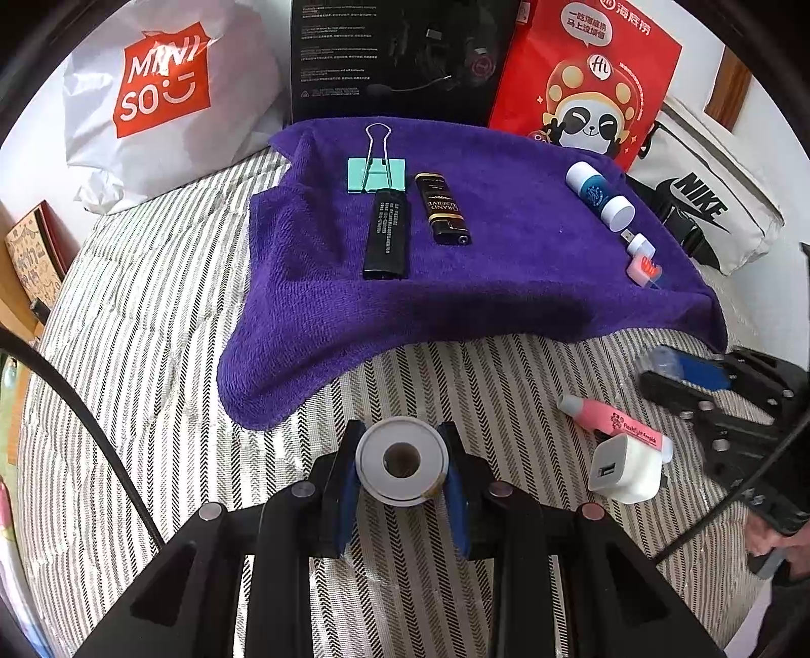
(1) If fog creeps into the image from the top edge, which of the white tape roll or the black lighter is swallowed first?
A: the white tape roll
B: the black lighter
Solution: B
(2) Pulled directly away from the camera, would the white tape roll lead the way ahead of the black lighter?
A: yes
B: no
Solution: B
